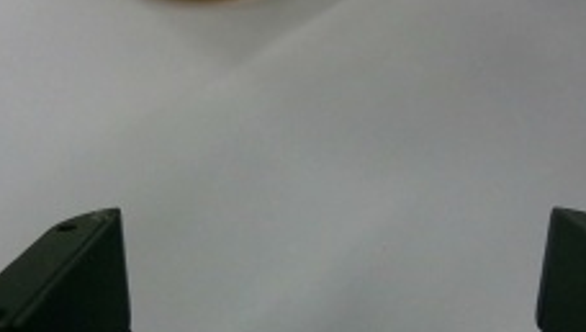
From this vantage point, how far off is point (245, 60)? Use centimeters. 23.0 cm
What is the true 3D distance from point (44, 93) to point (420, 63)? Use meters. 0.149 m
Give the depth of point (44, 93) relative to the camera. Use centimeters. 21.7 cm
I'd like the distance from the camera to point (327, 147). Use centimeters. 20.3 cm
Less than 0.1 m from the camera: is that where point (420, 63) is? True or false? false
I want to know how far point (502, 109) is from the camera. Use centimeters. 21.7 cm
